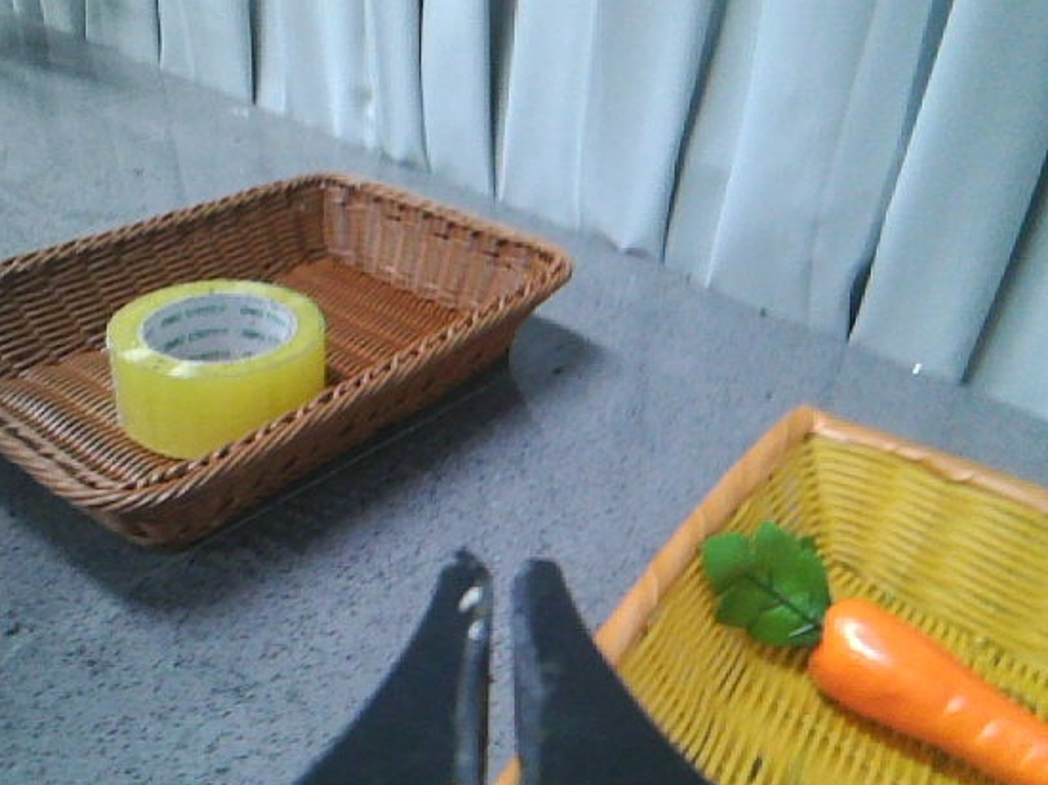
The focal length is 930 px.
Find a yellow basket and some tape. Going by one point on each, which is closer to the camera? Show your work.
Yellow basket: at (976, 555), depth ≈ 42.0 cm
Tape: at (189, 342), depth ≈ 52.4 cm
Compare the depths: 42.0 < 52.4
Answer: yellow basket
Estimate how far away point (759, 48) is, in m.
0.611
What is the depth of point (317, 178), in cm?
68.4
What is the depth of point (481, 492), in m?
0.492
